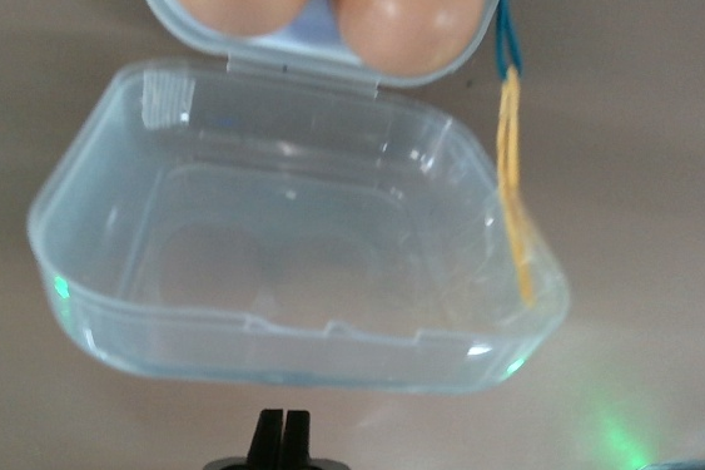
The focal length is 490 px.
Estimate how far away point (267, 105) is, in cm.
19.6
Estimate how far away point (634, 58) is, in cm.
19.5
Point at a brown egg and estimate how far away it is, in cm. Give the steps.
Pixel: (407, 5)
Edge pixels: (334, 13), (481, 13)
Size in the image = 481 - 334 = 147 px
Physical size ≈ 3.8 cm
Depth = focal length · physical size / size in the image = 490 · 3.8 / 147 = 12.7 cm
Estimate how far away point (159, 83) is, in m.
0.187
